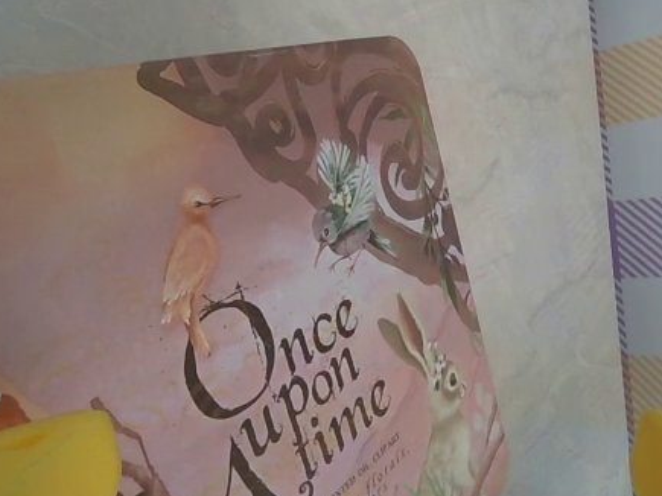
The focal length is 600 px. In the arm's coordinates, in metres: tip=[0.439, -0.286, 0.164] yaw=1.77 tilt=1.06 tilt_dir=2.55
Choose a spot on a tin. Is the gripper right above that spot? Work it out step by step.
Tin: at (289, 306)
Where the gripper would land: (167, 416)
Gap right in the image ≈ 0.034 m
Gap up in the image ≈ 0.025 m
Image right, in the arm's axes = (cos(yaw), sin(yaw)) = (cos(1.77), sin(1.77)) = (-0.198, 0.980)
Image up, in the arm's axes = (-sin(yaw), cos(yaw)) = (-0.980, -0.198)
Move = gap right × image right + gap up × image up = 0.034 × (-0.198, 0.980) + 0.025 × (-0.980, -0.198) = (-0.031, 0.028) m
Target = tip + move = (0.439, -0.286) + (-0.031, 0.028) = (0.408, -0.258) m
Distance to move = √((-0.031)² + 0.028²) = 0.042 m
Lined up (within 0.02 m)? 0.042 ≥ 0.02, so no
